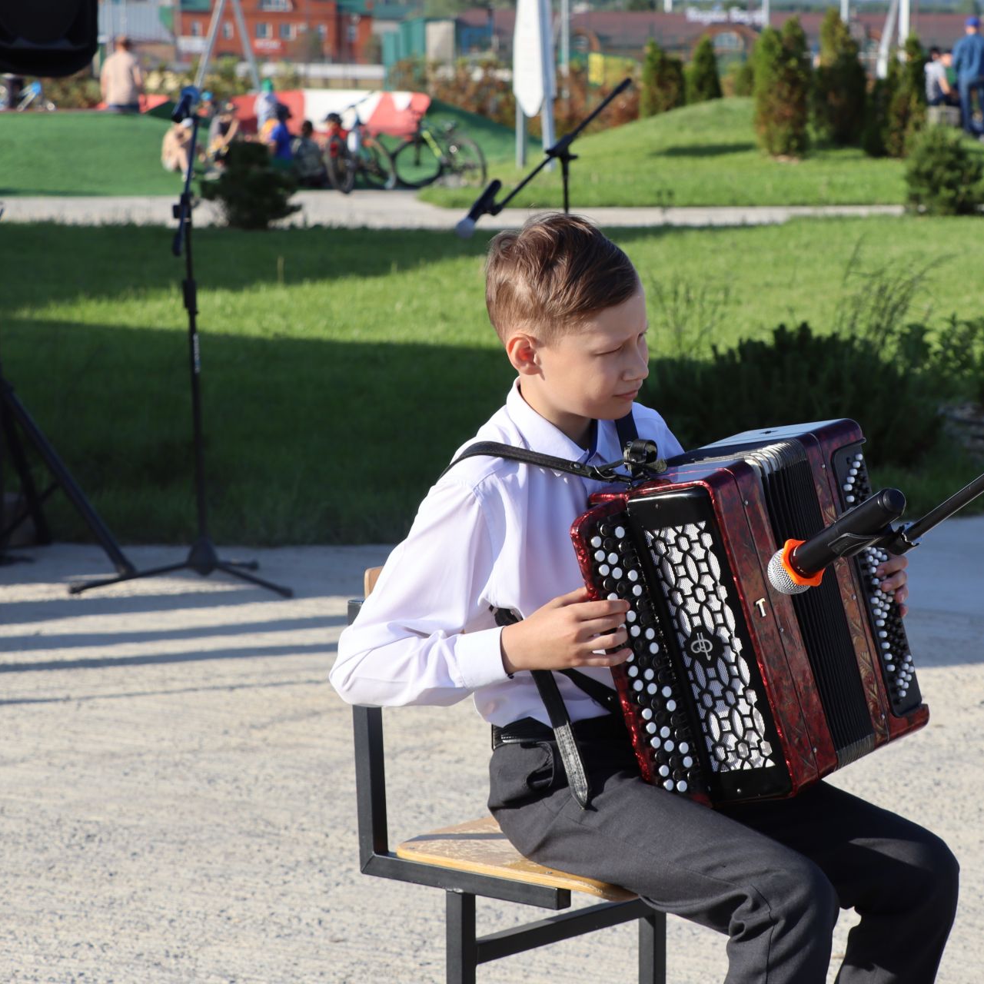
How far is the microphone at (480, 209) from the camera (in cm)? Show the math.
Opposite edges: (501, 182), (458, 236)
Actual span parallel to the image plane ≈ 26.0 cm
Span in pixels = √((501 − 458)² + (236 − 182)²) = 69 px
Focal length ≈ 1770 px
Depth = focal length × actual span / span in pixels = 1770 × 26.0 / 69 = 667.0 cm
